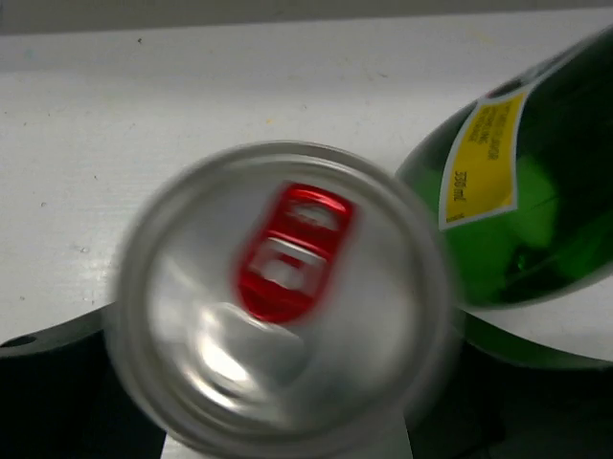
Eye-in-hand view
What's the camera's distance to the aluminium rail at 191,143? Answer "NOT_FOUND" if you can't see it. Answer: NOT_FOUND
Who's farther from the camera here, the surface at 42,65 or the surface at 167,388? Answer: the surface at 42,65
farther from camera: the green bottle at 536,205 or the surface at 34,184? Answer "NOT_FOUND" if you can't see it. Answer: the surface at 34,184
please estimate depth for the can at 283,301
Answer "NOT_FOUND" if you can't see it. Answer: about 9.1 centimeters
